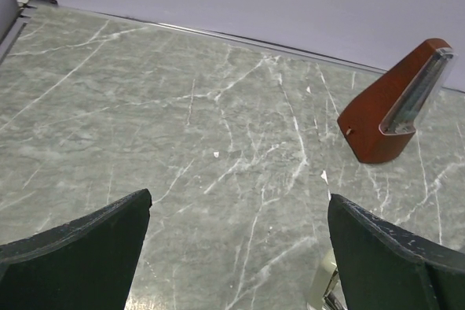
> How much further along its pointing direction must the tool tip go to reach the level of the stapler at <326, 294>? Give it in centimeters. Leave out the unit.
2.8
> Right or left: which way to slide the gripper toward the stapler at <326, 294>?
right
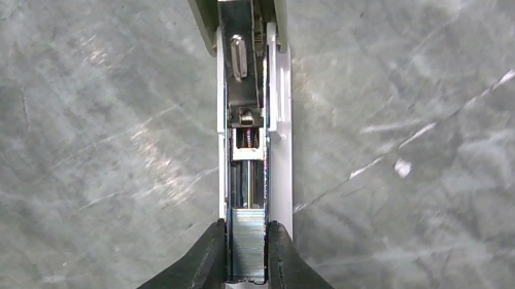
> How much further along its pointing direction must the tool tip go to reach the level of the open stapler at <242, 83>? Give it in centimeters. Leave out the unit.
3.1
